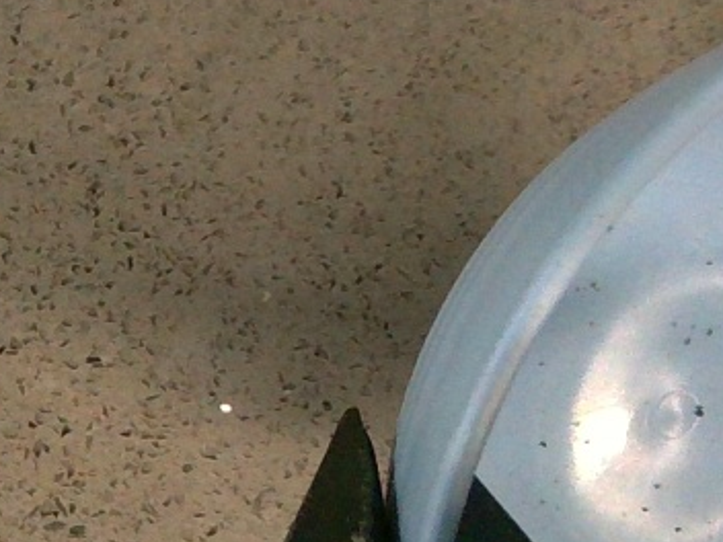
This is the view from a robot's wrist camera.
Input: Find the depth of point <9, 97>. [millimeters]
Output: 183 mm
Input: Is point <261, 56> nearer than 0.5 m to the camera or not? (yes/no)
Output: yes
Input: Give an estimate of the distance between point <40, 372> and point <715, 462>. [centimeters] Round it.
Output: 14 cm
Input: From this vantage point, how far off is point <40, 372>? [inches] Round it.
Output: 7 in
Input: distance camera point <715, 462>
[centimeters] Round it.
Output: 15 cm
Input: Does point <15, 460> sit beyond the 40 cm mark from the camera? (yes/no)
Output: no
